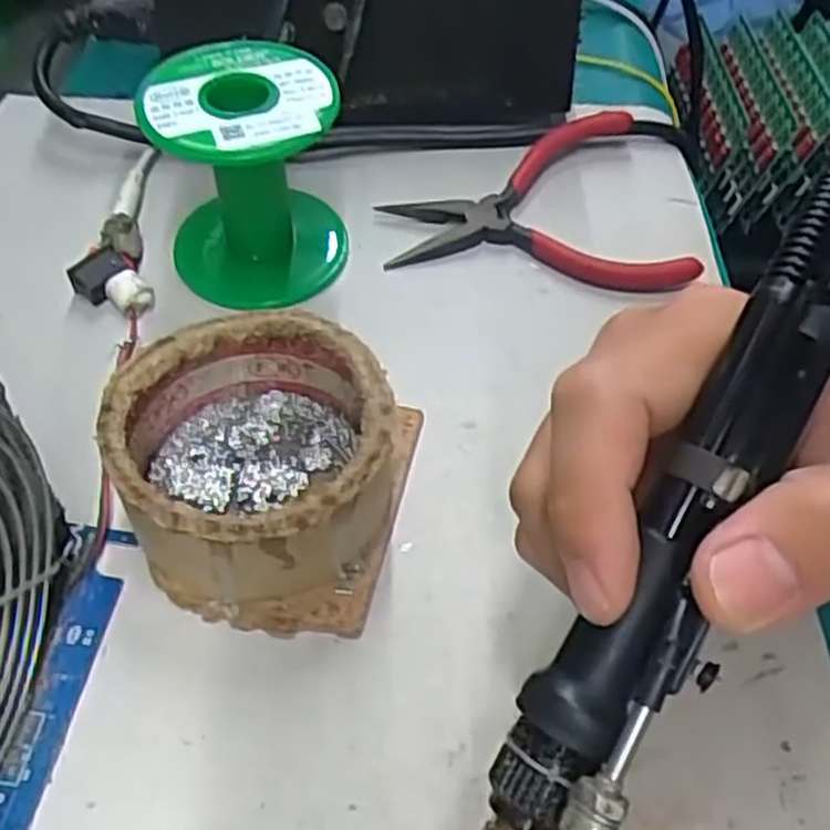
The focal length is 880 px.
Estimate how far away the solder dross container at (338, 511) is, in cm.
27.1
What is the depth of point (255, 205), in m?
0.299
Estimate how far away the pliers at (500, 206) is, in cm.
36.5
